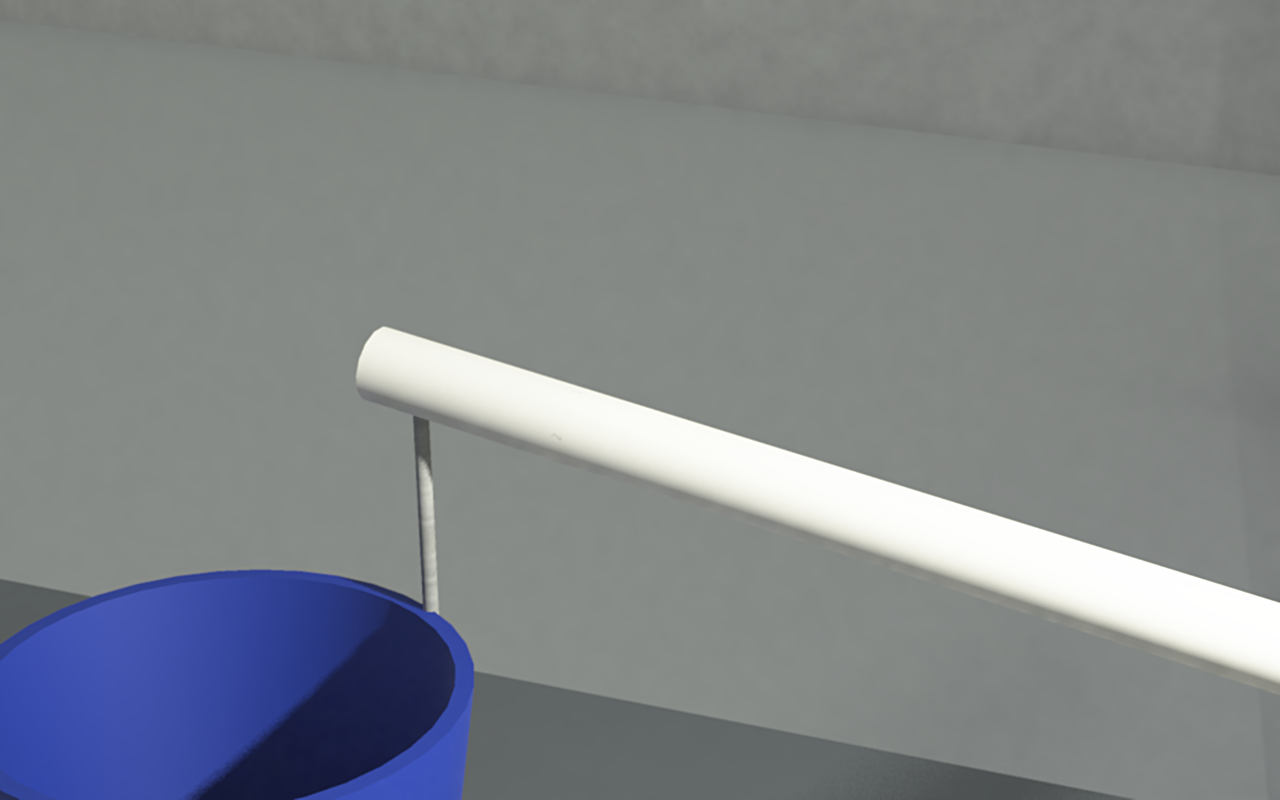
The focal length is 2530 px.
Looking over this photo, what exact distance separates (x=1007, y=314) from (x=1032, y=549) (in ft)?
9.662

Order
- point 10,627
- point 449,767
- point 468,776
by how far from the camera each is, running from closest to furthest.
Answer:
1. point 449,767
2. point 468,776
3. point 10,627

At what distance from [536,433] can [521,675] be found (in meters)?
2.040

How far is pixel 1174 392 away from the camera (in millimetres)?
3036

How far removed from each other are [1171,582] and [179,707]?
179mm

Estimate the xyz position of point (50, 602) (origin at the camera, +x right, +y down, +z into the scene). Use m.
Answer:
(-0.255, 0.088, 1.096)

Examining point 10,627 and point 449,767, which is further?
point 10,627

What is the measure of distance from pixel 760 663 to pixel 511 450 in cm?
57.3

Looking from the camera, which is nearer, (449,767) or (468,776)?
(449,767)

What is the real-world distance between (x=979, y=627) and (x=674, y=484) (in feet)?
7.027

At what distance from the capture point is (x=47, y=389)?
3.091 meters

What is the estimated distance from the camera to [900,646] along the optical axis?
2462mm

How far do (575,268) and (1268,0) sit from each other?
111.4cm

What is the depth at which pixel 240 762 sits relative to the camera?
0.449m

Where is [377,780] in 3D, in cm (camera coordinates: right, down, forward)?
(-3.9, 5.7, 37.9)

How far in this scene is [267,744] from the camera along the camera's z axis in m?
0.449

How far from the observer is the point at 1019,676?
2.405 metres

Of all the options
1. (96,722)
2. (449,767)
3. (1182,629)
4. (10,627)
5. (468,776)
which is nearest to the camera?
(1182,629)

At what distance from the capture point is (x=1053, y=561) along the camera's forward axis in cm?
36.8

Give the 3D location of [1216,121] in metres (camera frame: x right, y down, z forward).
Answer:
(0.867, -0.419, 3.808)

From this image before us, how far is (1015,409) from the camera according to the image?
2.995 metres

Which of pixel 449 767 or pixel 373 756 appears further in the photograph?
pixel 373 756

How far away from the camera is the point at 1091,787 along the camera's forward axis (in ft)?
7.287
